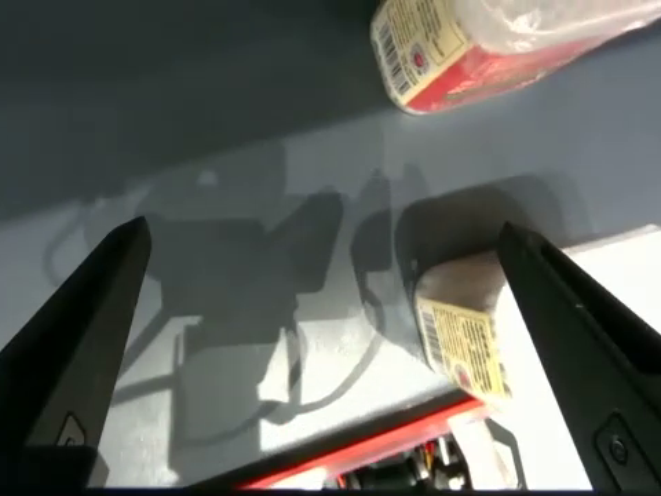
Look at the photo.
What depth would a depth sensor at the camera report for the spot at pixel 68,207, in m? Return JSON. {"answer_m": 0.182}
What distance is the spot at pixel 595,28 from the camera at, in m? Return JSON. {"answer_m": 0.145}
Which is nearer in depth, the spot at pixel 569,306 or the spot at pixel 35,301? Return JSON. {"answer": "spot at pixel 569,306"}
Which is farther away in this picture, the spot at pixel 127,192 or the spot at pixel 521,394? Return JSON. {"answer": "spot at pixel 127,192"}
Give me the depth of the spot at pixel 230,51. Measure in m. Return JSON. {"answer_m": 0.199}
